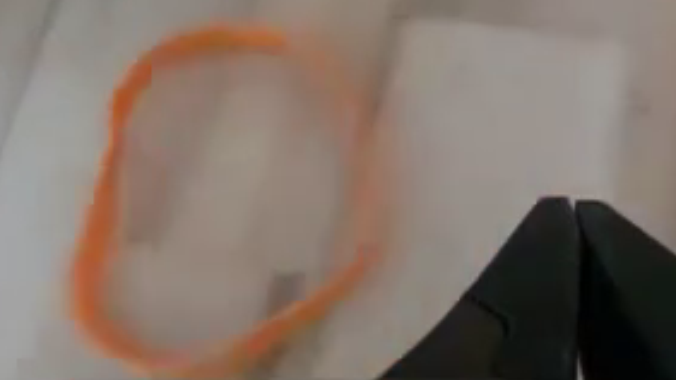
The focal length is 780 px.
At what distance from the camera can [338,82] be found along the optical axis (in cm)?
14.6

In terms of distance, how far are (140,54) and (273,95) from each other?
29mm

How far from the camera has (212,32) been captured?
156 mm

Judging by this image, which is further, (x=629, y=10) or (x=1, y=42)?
(x=1, y=42)

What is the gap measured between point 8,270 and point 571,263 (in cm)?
11.2

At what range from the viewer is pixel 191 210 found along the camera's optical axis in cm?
14.9

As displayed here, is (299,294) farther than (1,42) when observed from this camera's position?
No

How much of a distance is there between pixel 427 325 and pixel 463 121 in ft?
0.117

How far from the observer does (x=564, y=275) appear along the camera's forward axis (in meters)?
0.079

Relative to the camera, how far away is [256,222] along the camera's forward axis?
145 mm

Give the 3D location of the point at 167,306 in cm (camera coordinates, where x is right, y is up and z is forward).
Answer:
(-2.8, -2.0, 14.6)

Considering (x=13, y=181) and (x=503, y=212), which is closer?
(x=503, y=212)

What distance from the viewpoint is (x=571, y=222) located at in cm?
9.4

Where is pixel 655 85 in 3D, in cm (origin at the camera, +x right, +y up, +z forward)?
(5.5, 1.8, 12.8)

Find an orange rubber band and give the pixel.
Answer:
(222,200)

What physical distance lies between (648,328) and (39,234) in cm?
12.1

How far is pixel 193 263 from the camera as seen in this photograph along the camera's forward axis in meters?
0.146

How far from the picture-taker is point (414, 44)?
0.143 meters
